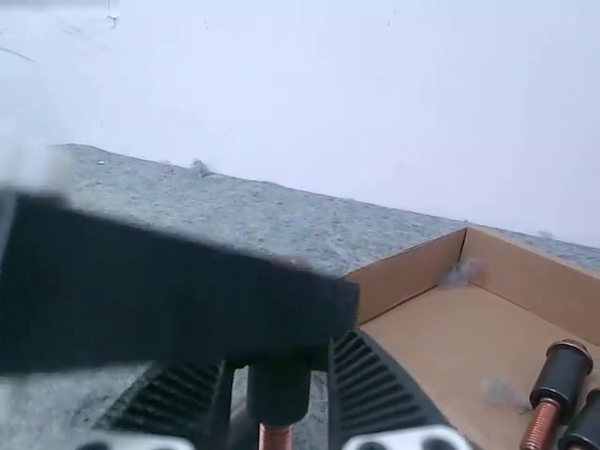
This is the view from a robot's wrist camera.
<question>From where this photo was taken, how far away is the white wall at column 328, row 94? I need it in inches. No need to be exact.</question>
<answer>It's about 19in away.</answer>
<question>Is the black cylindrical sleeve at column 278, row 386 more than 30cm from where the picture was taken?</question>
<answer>no</answer>
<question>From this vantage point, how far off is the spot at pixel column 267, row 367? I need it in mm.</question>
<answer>I'd say 121mm.</answer>
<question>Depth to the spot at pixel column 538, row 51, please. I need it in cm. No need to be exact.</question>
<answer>The camera is 37cm from the spot at pixel column 538, row 51.</answer>
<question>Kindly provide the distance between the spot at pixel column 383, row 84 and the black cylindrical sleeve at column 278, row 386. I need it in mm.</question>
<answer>388mm or so.</answer>
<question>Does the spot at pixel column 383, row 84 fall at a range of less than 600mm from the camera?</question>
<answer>yes</answer>
